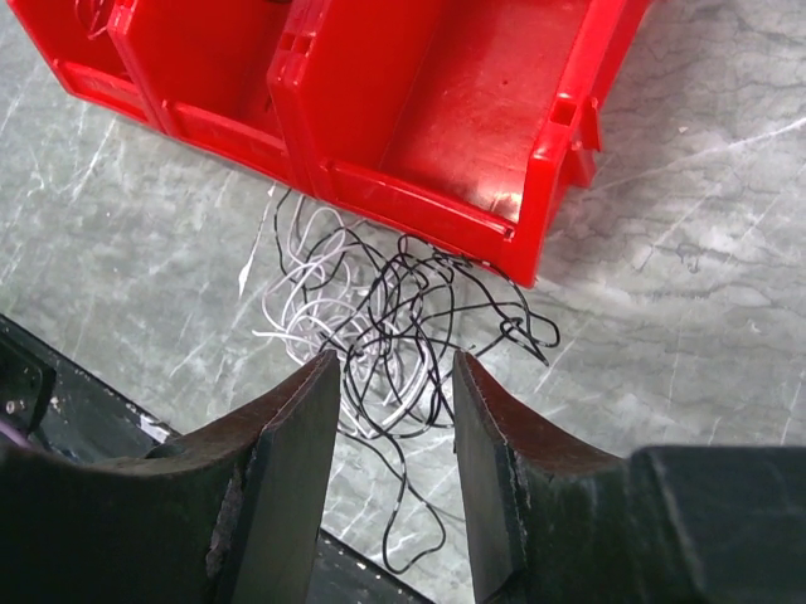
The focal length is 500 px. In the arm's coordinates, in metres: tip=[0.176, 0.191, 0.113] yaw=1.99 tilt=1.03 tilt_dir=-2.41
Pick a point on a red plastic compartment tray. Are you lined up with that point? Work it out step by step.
Red plastic compartment tray: at (441, 118)
Going straight down, the gripper lands at: (499, 352)
Gap right in the picture ~ -0.028 m
Gap up in the picture ~ 0.121 m
Picture right, in the arm's axes = (cos(yaw), sin(yaw)) = (cos(1.99), sin(1.99)) = (-0.407, 0.913)
Picture up, in the arm's axes = (-sin(yaw), cos(yaw)) = (-0.913, -0.407)
Move = gap right * picture right + gap up * picture up = -0.028 * (-0.407, 0.913) + 0.121 * (-0.913, -0.407) = (-0.099, -0.075) m
New position = tip + move = (0.176, 0.191) + (-0.099, -0.075) = (0.077, 0.116) m
Length of the move = sqrt((-0.099)**2 + (-0.075)**2) = 0.124 m
Lined up (within 0.02 m)? 0.124 >= 0.02, so no
